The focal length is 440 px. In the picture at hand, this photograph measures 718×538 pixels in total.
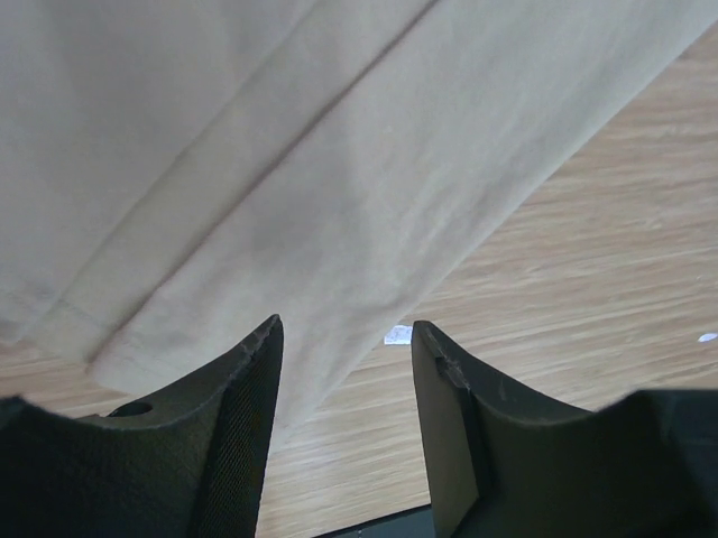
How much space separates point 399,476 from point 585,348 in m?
0.140

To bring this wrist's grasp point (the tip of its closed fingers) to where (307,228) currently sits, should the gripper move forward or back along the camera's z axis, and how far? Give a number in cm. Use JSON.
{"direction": "forward", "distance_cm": 3.6}

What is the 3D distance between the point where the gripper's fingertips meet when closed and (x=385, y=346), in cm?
8.1

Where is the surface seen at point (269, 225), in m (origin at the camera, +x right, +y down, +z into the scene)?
(-0.037, -0.019, 0.180)

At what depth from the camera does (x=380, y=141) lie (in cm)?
17.8

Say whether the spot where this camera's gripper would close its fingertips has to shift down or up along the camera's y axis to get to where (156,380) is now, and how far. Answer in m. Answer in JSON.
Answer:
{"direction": "down", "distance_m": 0.031}

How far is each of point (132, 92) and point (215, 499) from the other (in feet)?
0.436

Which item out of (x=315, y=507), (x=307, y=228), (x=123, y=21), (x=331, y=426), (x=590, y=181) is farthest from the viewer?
(x=315, y=507)

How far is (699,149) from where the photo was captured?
0.227 m

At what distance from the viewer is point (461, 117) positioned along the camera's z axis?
183 mm

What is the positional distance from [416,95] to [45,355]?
18.3 centimetres

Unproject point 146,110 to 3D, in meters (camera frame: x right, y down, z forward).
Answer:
(-0.073, -0.055, 0.150)

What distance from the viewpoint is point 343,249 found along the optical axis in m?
0.194

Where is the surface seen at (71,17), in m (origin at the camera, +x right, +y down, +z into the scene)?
(-0.089, -0.078, 0.134)

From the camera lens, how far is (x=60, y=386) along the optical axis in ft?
0.607

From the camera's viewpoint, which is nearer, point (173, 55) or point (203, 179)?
point (173, 55)

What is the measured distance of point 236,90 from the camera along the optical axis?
15.5 centimetres

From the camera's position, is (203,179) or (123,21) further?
(203,179)

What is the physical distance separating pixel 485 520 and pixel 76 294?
166 millimetres

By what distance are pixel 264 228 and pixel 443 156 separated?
0.268ft

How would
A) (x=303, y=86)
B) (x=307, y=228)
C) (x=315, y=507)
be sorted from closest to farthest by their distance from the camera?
(x=303, y=86) → (x=307, y=228) → (x=315, y=507)

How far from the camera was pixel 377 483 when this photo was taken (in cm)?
27.2

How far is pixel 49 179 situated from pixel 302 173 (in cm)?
8.8

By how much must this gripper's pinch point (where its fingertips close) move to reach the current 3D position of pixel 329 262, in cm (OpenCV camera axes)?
(-1.0, -2.2, 4.6)

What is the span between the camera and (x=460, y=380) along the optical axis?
9.0cm

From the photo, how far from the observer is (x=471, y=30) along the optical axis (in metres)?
0.168
